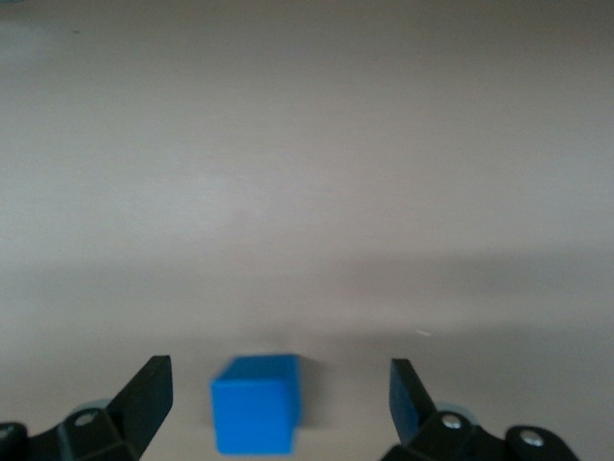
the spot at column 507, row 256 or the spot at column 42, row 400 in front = The spot at column 507, row 256
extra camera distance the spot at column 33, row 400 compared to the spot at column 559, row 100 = 50 millimeters
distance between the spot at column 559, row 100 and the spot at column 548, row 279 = 124 millimeters
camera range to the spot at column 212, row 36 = 279 millimeters
